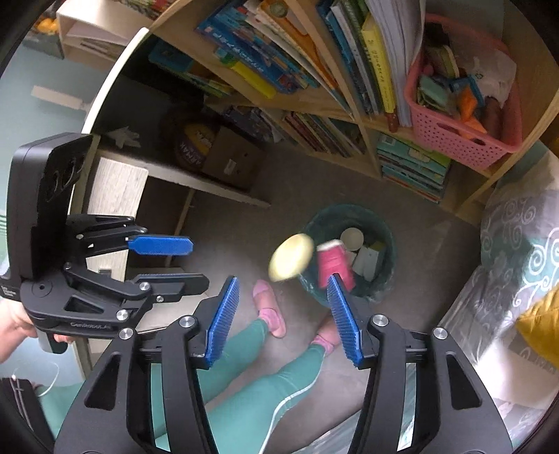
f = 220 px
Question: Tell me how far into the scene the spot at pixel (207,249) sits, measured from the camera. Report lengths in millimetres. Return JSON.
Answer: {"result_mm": 1084}

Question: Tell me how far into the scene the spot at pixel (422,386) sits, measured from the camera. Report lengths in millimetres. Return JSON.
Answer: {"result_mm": 52}

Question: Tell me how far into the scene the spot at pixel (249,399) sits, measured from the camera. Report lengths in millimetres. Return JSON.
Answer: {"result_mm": 318}

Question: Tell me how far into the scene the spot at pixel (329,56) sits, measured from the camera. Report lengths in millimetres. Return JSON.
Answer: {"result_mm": 215}

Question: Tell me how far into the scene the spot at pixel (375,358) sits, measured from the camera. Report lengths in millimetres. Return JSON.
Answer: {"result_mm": 63}

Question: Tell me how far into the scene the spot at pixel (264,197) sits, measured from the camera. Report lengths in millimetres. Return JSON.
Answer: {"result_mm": 945}

